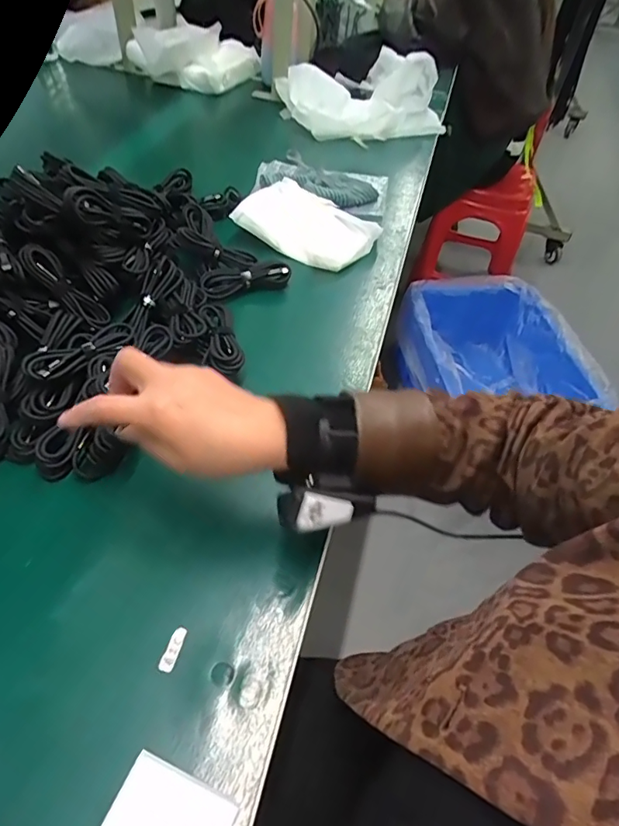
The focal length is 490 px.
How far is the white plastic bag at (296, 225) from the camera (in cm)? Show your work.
Opposite edges: (246, 196), (364, 256)
Actual span ≈ 17.8 cm
Span in pixels = sqrt((364 - 246)^2 + (256 - 196)^2) = 132 px
Depth = focal length * actual span / span in pixels = 490 * 17.8 / 132 = 66.1 cm
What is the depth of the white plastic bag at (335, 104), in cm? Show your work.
Opposite edges: (281, 101), (437, 75)
Actual span ≈ 30.0 cm
Span in pixels = sqrt((437 - 281)^2 + (101 - 75)^2) = 158 px
Depth = focal length * actual span / span in pixels = 490 * 30.0 / 158 = 93.0 cm
